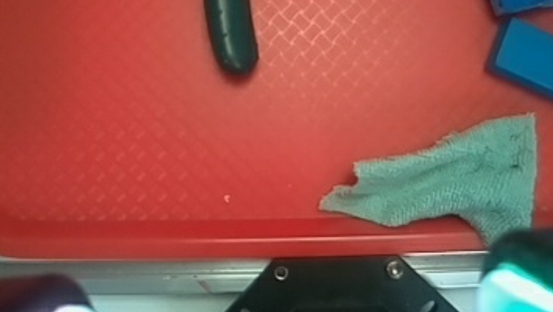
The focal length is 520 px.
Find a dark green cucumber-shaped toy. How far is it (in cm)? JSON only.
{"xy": [229, 5], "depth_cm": 26.4}
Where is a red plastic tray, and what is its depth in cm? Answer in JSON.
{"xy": [56, 150], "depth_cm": 27.9}
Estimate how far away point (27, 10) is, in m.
0.283
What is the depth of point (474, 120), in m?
0.282
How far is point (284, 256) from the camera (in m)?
0.265
